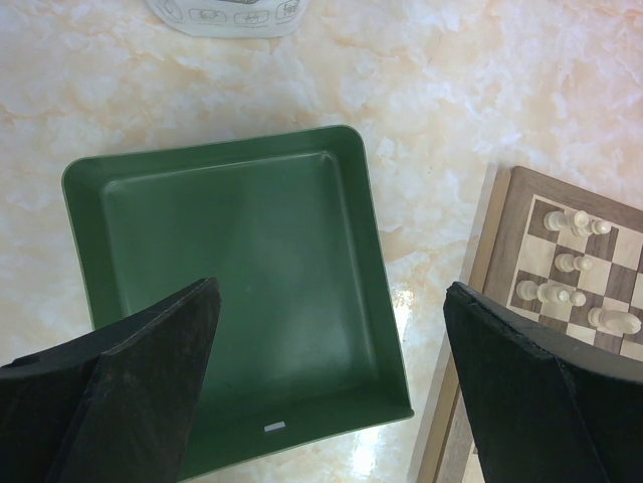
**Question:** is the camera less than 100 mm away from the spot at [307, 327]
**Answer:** No.

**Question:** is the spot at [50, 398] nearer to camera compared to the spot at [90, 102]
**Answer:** Yes.

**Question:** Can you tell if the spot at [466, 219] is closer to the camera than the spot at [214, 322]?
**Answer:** No.

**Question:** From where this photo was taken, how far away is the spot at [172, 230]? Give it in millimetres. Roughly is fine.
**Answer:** 285 mm.

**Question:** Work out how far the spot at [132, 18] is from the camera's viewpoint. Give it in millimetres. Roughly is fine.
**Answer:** 282 mm.

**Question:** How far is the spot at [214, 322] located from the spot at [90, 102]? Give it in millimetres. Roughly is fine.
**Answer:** 222 mm.

